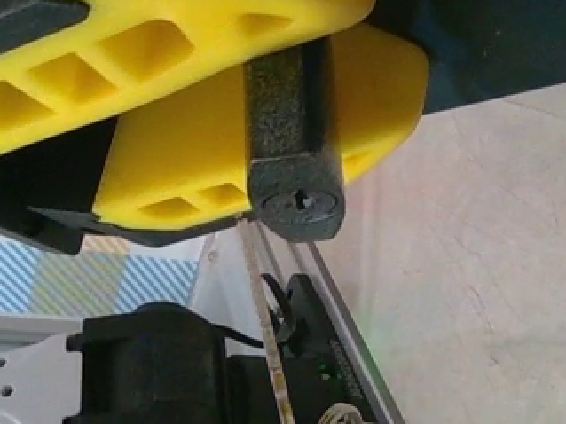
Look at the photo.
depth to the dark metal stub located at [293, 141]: 3.5 inches
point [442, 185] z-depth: 14.1 inches
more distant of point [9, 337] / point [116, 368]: Point [9, 337]
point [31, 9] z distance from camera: 3.0 inches
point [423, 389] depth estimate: 13.7 inches
